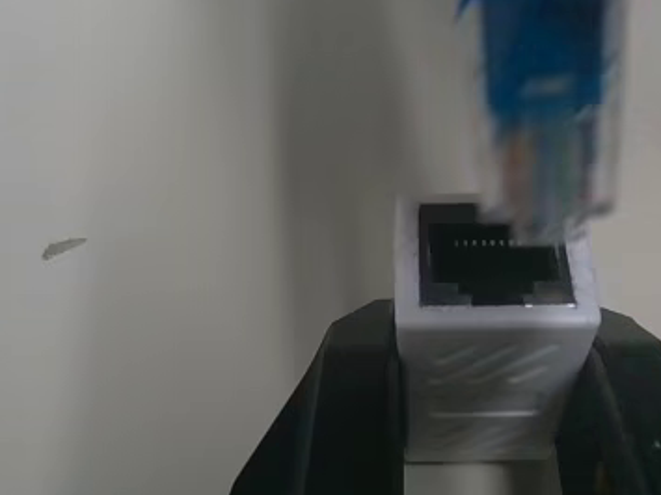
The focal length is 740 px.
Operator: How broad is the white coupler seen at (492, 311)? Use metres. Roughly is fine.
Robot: 0.02 metres.
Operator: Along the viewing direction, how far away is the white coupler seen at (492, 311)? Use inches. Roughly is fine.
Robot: 3 inches.
